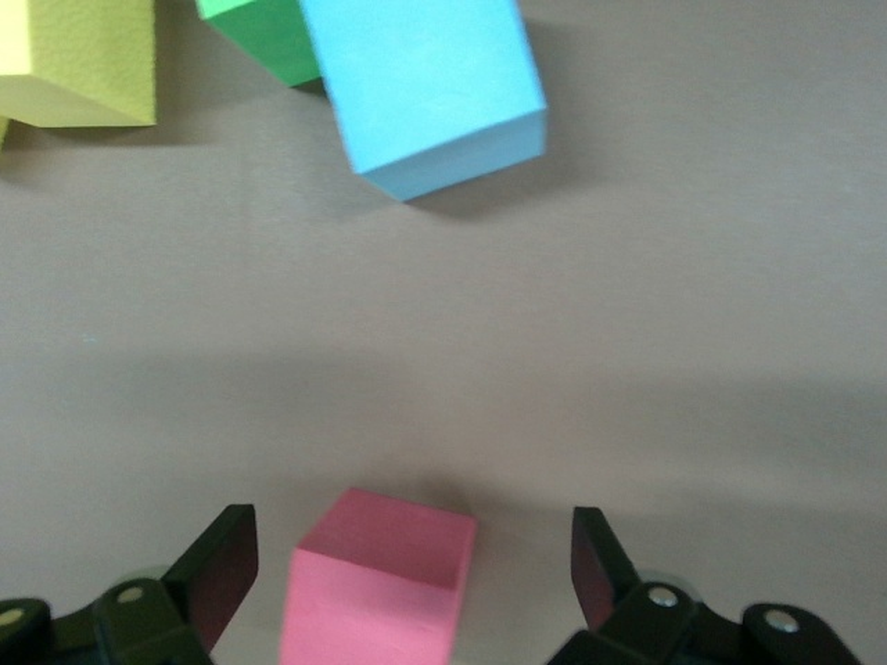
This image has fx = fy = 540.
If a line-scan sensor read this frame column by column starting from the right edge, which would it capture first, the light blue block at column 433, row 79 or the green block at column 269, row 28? the light blue block
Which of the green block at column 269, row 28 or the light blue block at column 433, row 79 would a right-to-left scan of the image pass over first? the light blue block
